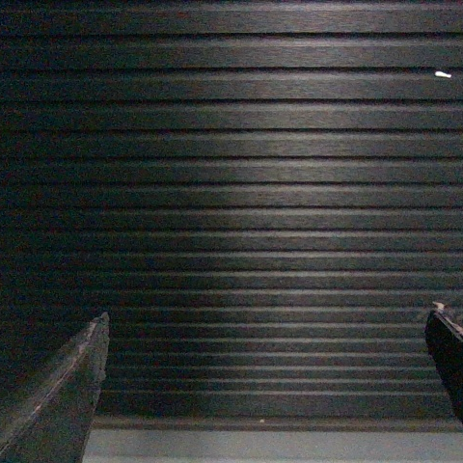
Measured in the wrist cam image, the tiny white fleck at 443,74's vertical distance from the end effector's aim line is 1.3 inches up.
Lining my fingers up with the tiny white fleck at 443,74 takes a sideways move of 5.8 inches to the right.
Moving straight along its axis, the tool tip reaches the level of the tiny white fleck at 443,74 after 9.4 inches.
